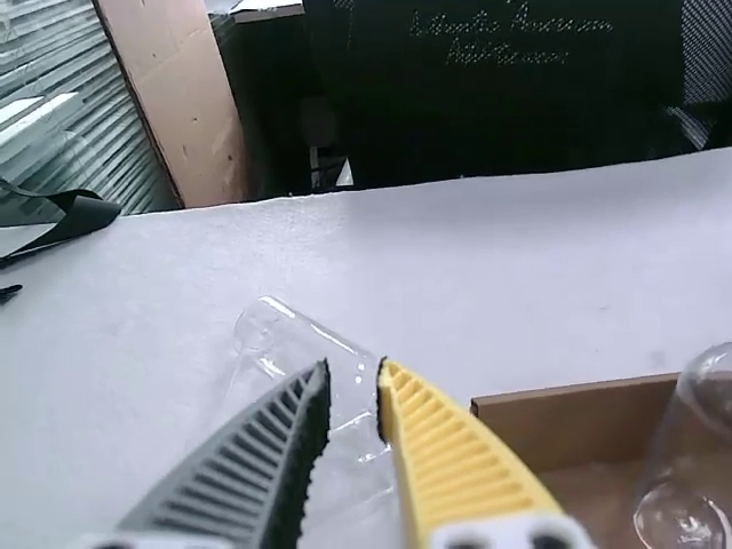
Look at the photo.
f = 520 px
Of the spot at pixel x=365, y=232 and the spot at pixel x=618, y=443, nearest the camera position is the spot at pixel x=618, y=443.
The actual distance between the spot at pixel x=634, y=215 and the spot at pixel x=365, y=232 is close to 7.9 in.
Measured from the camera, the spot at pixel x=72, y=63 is 32.2 in away.
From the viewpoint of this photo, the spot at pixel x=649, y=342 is 11.2 in away.
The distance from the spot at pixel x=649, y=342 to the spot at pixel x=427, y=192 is 8.6 in.
